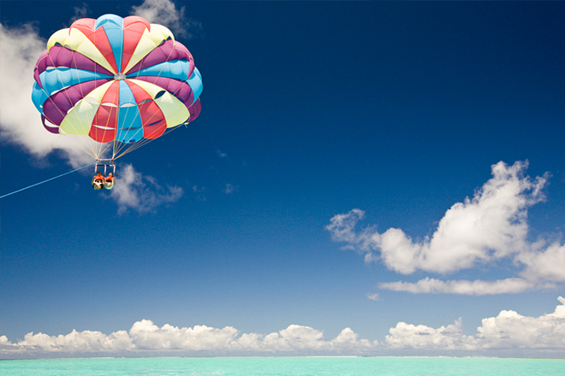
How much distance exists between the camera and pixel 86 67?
58.2 feet

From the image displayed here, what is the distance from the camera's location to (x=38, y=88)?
18.2 metres

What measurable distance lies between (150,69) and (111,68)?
1.71 m

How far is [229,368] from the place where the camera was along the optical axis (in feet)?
231

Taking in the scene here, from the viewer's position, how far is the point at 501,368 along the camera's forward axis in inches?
2950

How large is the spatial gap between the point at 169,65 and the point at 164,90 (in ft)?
3.95

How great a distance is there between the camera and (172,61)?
61.0 ft

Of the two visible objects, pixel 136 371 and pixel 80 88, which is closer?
pixel 80 88

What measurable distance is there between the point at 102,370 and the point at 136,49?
205 feet

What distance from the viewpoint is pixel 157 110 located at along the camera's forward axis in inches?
752

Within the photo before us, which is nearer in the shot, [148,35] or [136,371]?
[148,35]

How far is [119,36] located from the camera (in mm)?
17406

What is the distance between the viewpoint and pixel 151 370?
5981cm

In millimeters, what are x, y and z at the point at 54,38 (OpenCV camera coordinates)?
(-10278, -6730, 17203)

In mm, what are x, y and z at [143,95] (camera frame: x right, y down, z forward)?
(-6705, -4477, 18406)

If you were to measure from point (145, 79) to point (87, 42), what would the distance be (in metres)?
2.87

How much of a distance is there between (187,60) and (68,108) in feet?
20.0

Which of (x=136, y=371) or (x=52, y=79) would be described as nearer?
(x=52, y=79)

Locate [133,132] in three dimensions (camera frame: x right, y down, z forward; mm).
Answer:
(-7937, -2951, 20406)

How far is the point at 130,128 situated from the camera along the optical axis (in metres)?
20.3

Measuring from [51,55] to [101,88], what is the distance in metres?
2.39
